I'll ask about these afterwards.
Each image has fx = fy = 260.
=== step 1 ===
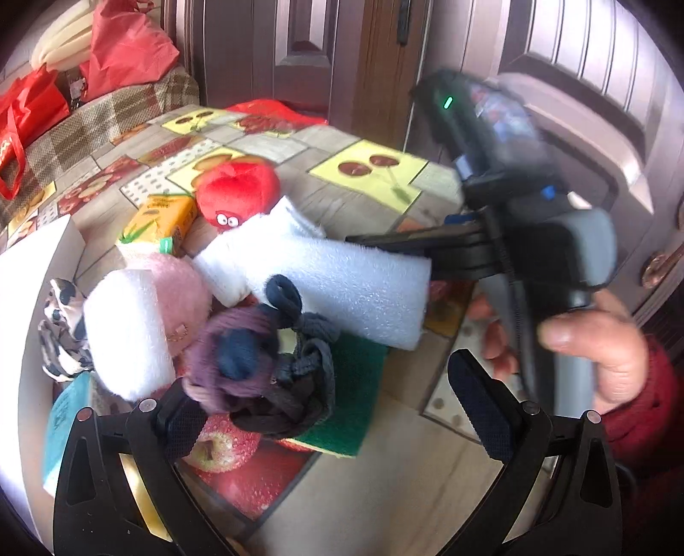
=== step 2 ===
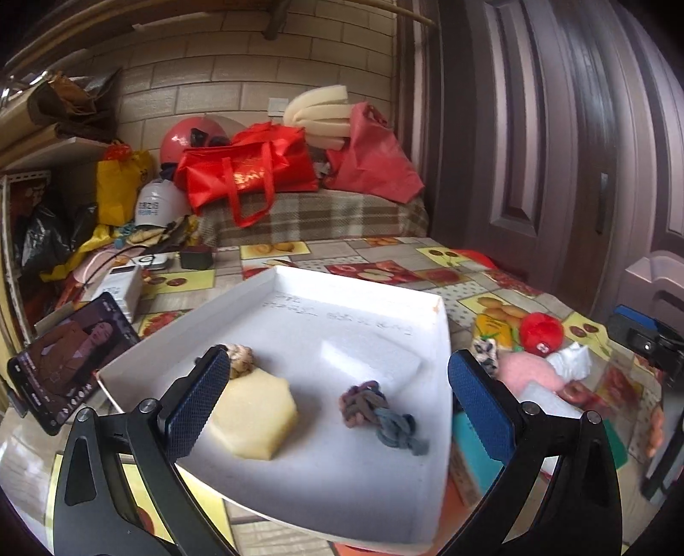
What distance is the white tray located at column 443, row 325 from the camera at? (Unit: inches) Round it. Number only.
11

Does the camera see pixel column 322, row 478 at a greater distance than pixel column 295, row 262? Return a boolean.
False

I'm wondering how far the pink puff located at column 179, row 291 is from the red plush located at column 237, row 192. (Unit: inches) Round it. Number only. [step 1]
3

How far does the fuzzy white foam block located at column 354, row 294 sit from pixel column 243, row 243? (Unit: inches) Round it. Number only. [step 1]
3

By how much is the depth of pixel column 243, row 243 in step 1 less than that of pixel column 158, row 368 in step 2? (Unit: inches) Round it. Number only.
2

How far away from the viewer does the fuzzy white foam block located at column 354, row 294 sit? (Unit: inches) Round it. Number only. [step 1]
5

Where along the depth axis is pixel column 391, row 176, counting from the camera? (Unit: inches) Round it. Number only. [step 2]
30

